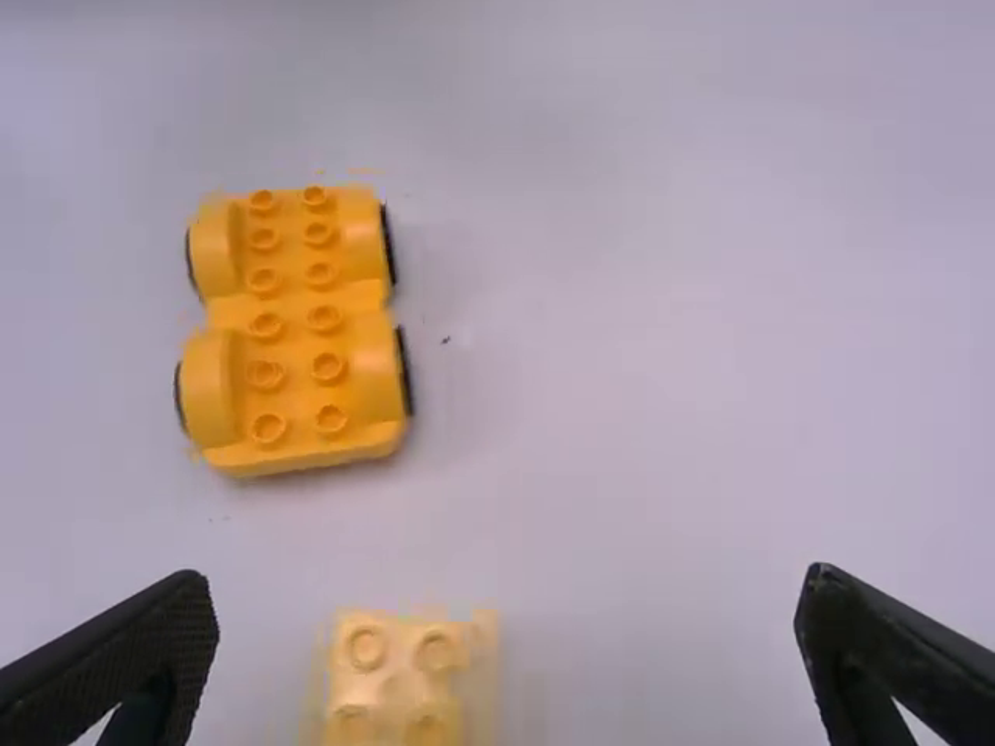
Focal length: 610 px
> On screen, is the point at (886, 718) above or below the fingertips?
Below.
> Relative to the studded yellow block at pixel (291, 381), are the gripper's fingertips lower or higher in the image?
Lower.
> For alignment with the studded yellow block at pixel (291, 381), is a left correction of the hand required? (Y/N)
Y.
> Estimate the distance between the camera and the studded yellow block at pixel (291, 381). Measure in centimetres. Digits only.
16.5
